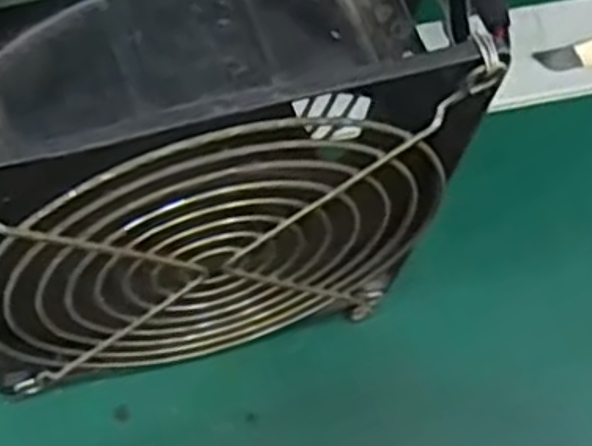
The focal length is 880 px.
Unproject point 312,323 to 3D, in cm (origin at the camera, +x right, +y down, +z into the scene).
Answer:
(0.5, 3.1, 27.5)

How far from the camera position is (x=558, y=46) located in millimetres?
336

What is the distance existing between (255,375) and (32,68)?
12.5 centimetres

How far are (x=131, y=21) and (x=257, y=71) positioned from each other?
0.026m

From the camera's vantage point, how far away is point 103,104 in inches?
6.44

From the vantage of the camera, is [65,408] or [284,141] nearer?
[284,141]

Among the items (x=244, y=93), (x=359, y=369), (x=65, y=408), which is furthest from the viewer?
(x=359, y=369)

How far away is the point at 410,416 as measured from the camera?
0.909ft

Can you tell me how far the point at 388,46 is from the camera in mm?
191

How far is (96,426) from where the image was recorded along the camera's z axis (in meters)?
0.249

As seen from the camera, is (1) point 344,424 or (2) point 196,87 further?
(1) point 344,424

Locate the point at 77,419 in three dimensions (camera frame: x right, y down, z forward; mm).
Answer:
(-64, 58, 250)

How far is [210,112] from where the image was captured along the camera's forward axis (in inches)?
6.27

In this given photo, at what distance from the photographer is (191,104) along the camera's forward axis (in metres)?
0.160

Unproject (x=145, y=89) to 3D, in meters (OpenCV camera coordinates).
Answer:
(-0.028, -0.025, 0.162)

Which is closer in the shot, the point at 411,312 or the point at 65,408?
the point at 65,408

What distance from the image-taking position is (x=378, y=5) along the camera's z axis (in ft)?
0.641

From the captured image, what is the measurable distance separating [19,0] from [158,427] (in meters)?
0.132

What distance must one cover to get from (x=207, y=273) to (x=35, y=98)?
6.2cm

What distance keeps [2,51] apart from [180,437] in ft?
0.410

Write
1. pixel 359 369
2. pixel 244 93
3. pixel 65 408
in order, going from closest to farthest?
1. pixel 244 93
2. pixel 65 408
3. pixel 359 369

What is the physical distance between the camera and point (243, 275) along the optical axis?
0.217 meters
